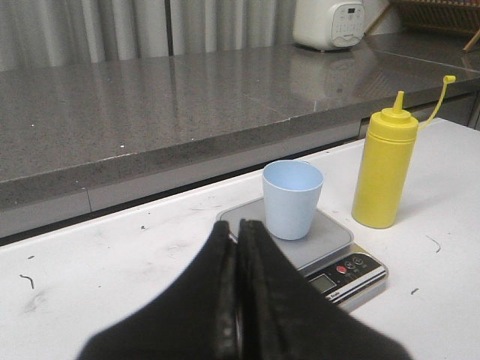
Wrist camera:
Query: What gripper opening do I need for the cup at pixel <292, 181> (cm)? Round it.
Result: Approximately 6 centimeters
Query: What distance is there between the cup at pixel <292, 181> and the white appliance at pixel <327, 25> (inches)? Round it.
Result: Approximately 35 inches
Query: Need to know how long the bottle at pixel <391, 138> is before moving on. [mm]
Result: Approximately 204 millimeters
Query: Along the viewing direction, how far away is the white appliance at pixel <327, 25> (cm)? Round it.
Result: Approximately 120 centimeters
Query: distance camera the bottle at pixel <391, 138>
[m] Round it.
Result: Approximately 0.50 meters
